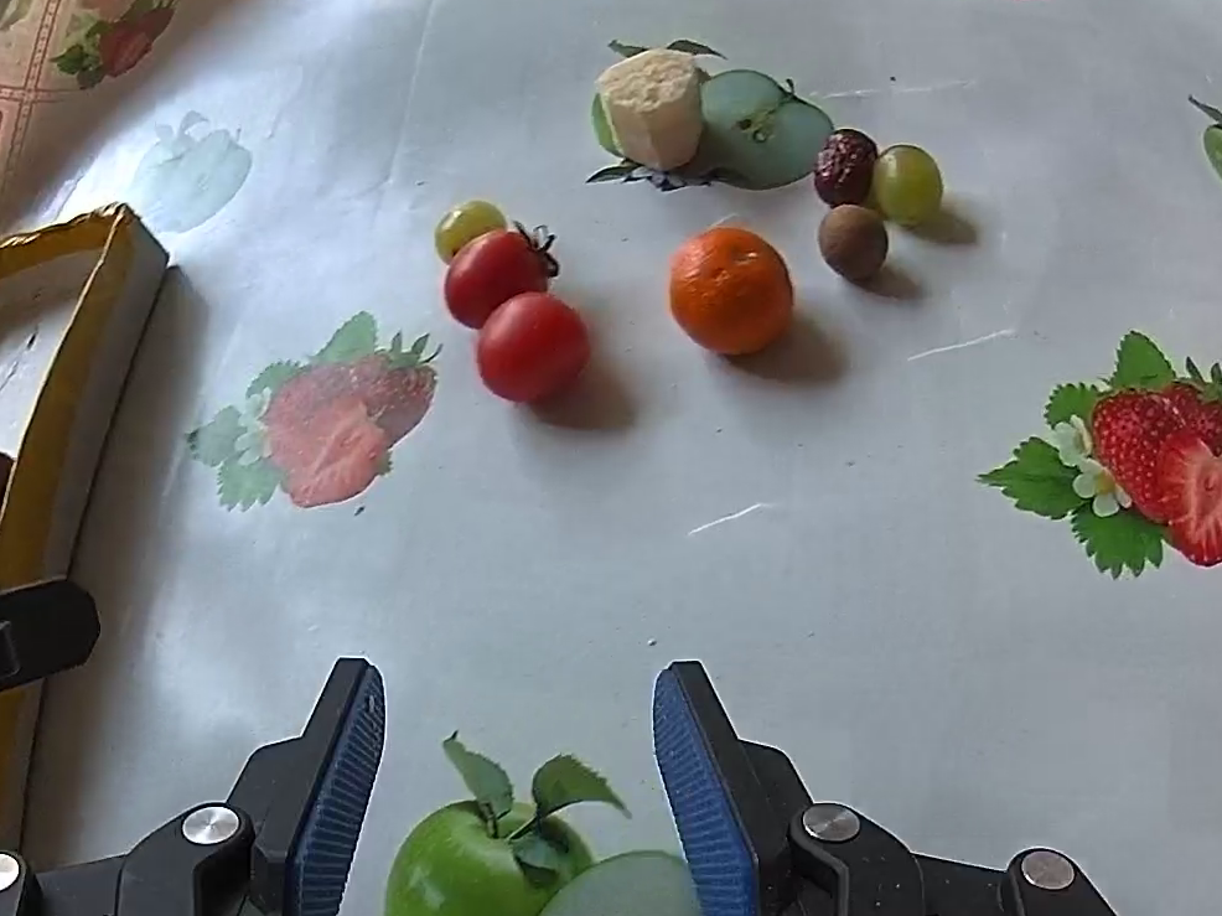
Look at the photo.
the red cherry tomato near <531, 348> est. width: 3.2 cm
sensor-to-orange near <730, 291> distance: 18.8 cm
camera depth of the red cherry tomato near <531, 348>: 20.4 cm
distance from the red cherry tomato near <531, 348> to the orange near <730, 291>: 5.6 cm
